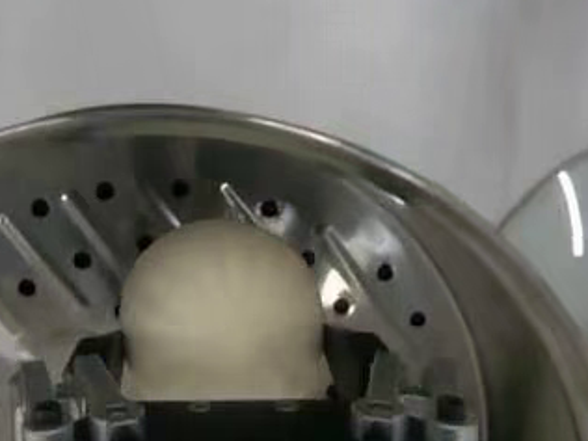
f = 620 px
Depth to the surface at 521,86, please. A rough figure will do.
approximately 42 cm

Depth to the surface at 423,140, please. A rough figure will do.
approximately 41 cm

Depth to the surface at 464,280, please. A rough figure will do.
approximately 25 cm

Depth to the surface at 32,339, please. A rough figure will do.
approximately 22 cm

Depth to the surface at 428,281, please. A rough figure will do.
approximately 26 cm

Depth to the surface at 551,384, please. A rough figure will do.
approximately 21 cm

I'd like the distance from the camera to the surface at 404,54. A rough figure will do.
approximately 40 cm

